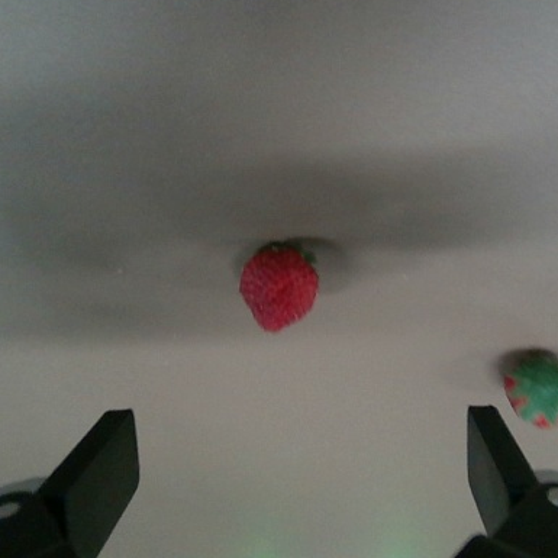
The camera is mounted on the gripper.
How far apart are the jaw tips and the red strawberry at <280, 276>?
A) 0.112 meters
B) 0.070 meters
B
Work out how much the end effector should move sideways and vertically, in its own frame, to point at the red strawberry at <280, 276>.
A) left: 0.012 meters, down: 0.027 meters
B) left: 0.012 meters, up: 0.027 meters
B
